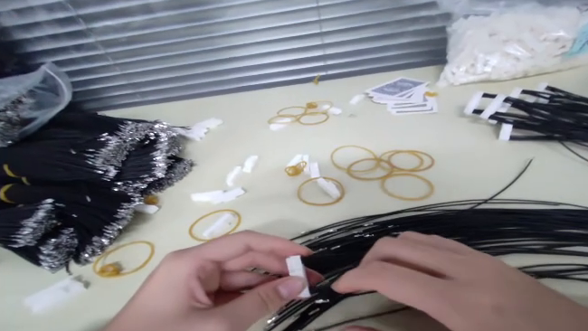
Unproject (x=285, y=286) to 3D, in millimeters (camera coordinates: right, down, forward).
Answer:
(-5, 87, 145)

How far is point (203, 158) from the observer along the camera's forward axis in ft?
1.146

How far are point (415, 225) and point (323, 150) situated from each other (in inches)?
5.96

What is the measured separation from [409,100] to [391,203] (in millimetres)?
237

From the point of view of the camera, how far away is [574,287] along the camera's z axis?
143 mm

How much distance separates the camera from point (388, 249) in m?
0.136

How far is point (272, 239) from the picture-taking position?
15.4cm

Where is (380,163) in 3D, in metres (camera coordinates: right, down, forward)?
(0.087, -0.002, 0.284)

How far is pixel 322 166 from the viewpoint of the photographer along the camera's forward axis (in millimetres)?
293

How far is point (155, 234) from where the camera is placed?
0.800 ft

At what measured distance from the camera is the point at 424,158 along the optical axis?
0.280 meters

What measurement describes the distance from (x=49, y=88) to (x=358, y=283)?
0.437 meters

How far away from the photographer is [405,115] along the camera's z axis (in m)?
0.368

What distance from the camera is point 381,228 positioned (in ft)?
0.676

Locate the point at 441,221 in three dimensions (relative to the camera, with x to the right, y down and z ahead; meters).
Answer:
(0.110, 0.055, 0.202)
